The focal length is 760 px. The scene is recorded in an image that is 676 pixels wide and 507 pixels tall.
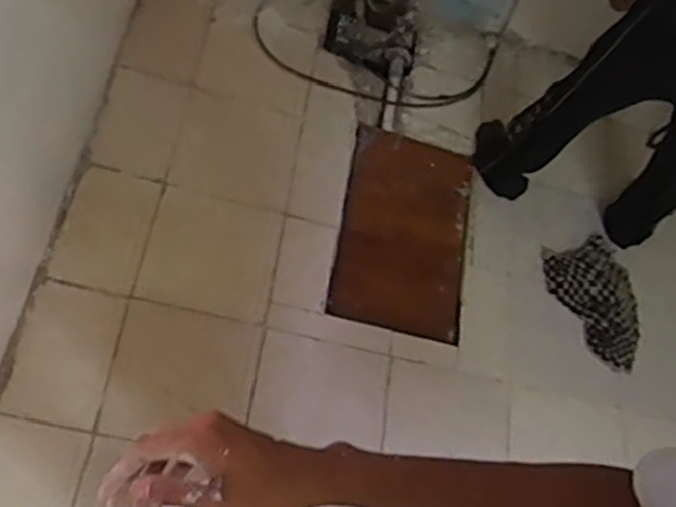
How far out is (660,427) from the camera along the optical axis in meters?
1.855

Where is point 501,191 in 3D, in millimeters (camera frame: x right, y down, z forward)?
(450, -170, 2093)

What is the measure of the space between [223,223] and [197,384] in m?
0.391

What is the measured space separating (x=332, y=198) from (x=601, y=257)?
2.470 ft

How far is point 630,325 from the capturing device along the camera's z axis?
1980 millimetres

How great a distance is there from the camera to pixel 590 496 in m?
0.529

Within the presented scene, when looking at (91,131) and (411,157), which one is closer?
(91,131)

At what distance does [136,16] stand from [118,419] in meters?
1.064

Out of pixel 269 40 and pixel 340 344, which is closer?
pixel 340 344

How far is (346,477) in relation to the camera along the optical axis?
0.540 metres

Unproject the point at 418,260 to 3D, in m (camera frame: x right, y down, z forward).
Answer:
(0.206, 0.017, 1.928)

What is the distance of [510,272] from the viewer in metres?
1.948

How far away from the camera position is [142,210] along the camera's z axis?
1.735 m

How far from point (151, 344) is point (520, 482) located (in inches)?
46.87

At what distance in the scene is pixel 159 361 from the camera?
1598 millimetres

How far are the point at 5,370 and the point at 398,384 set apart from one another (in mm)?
836

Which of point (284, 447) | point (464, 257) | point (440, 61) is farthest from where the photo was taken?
point (440, 61)

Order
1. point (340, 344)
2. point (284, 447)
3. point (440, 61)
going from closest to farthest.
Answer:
point (284, 447) → point (340, 344) → point (440, 61)

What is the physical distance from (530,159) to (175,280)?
1.015 m

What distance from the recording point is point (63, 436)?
1.499m

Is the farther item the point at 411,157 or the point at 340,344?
the point at 411,157

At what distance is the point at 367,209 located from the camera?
1956mm

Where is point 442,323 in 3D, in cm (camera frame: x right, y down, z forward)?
(25.5, 17.1, 185.8)
